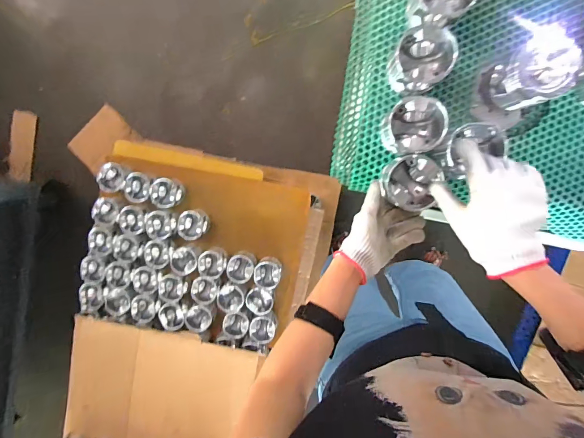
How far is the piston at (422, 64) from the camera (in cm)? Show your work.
Endpoints: (389, 59), (456, 59)
Actual size ≈ 9.7 cm
Size in the image = 456 - 389 = 67 px
Focal length ≈ 340 px
Depth = focal length × actual size / size in the image = 340 × 9.7 / 67 = 49.2 cm
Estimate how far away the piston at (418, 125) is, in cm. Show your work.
Endpoints: (381, 125), (448, 125)
Actual size ≈ 9.9 cm
Size in the image = 448 - 381 = 67 px
Depth = focal length × actual size / size in the image = 340 × 9.9 / 67 = 50.2 cm
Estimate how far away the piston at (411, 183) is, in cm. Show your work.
Endpoints: (379, 179), (444, 179)
Actual size ≈ 9.8 cm
Size in the image = 444 - 379 = 65 px
Depth = focal length × actual size / size in the image = 340 × 9.8 / 65 = 51.3 cm
